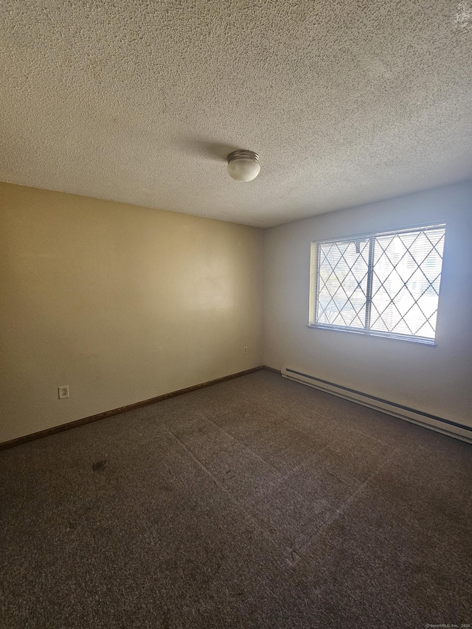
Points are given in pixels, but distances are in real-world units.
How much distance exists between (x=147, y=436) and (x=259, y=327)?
230 centimetres

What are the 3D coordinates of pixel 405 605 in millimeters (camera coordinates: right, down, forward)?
(727, 1249, 1044)

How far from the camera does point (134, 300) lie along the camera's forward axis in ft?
8.87

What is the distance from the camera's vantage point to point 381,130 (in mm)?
1398

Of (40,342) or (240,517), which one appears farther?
(40,342)

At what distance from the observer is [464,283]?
2107mm

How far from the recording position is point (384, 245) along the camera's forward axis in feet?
8.61

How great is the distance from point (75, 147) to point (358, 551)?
9.23 ft

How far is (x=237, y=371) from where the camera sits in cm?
373

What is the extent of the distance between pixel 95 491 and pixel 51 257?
1.95 meters

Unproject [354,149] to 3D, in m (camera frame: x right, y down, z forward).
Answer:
(0.77, -1.08, 1.59)

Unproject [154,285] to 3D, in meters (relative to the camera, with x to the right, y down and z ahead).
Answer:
(-0.95, -0.33, 2.83)

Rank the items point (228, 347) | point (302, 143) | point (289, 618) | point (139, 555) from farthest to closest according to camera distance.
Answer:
point (228, 347)
point (302, 143)
point (139, 555)
point (289, 618)

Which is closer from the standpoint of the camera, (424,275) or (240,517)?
(240,517)

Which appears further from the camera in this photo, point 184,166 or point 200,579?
point 184,166

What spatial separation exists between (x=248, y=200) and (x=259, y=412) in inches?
88.9

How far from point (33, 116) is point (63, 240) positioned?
1.22 m

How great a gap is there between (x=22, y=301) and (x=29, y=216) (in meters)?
0.74

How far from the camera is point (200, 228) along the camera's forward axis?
3135mm

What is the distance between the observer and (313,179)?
204cm

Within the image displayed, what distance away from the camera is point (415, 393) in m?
2.43

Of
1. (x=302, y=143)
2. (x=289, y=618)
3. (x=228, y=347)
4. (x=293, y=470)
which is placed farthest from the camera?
(x=228, y=347)

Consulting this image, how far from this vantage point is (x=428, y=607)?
1.03 metres
